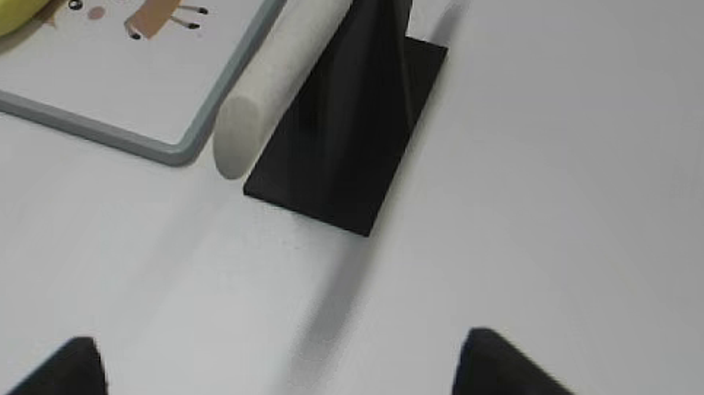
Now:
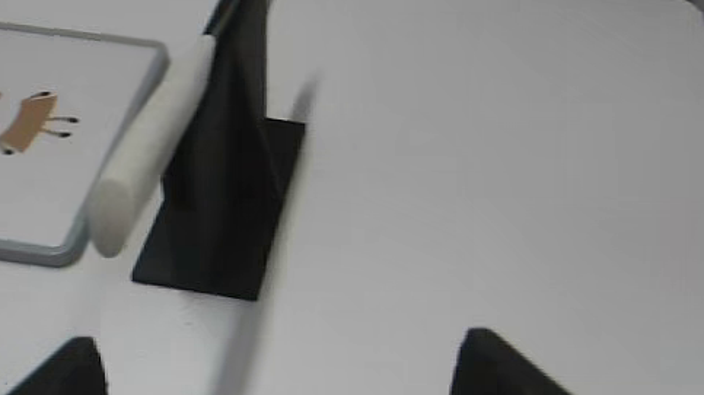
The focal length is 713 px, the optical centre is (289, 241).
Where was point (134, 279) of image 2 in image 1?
[247, 191]
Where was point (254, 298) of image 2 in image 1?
[366, 233]
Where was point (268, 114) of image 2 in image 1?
[410, 33]
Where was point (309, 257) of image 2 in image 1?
[430, 197]
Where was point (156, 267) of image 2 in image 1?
[271, 183]
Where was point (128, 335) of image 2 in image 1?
[232, 250]
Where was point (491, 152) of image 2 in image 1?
[657, 108]
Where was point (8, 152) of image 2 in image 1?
[135, 36]
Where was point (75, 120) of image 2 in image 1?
[205, 11]
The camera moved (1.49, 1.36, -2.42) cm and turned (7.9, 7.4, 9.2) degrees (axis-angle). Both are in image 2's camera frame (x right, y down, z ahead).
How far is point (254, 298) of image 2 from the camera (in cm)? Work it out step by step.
Same point in image 1: (366, 233)
Lens distortion: small
Corrected for the turn = (366, 233) rotated by (-7.9, -7.4, -9.2) degrees = (280, 326)
Shift in y = 326 - 298 = 28 px
Pixels from centre = 326 - 241 = 85 px
Depth = (focal length · move down - pixels from centre · move ahead) / shift = (713 · 1.36 - 85 · (-2.42)) / 28 = (969.68 - (-205.7)) / 28 = 1175.38 / 28 = 42.0 cm
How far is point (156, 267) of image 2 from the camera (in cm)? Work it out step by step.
Same point in image 1: (271, 183)
Lens distortion: small
Corrected for the turn = (271, 183) rotated by (-7.9, -7.4, -9.2) degrees = (177, 292)
Shift in y = 292 - 267 = 25 px
Pixels from centre = 292 - 241 = 51 px
Depth = (focal length · move down - pixels from centre · move ahead) / shift = (713 · 1.36 - 51 · (-2.42)) / 25 = (969.68 - (-123.42)) / 25 = 1093.1 / 25 = 43.7 cm
